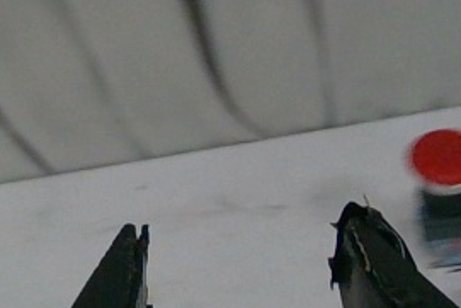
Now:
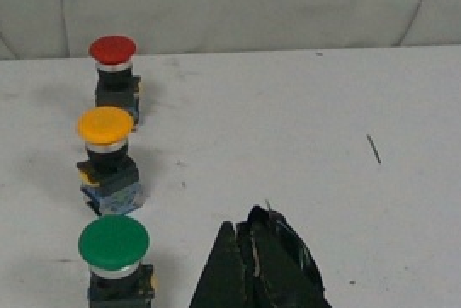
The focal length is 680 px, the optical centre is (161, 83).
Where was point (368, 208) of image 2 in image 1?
out of view
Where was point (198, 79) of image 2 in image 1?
out of view
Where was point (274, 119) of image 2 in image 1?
out of view
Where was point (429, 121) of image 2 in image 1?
out of view
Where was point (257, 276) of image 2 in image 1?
on the gripper
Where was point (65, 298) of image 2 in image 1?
out of view
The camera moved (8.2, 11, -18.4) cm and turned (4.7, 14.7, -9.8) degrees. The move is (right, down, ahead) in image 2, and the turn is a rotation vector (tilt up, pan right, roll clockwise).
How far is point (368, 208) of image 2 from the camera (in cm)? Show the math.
Match in image 1: out of view, so can't triangulate
Depth ≈ 49.2 cm
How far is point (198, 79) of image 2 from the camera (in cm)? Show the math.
Match in image 1: out of view, so can't triangulate
Depth ≈ 64.7 cm
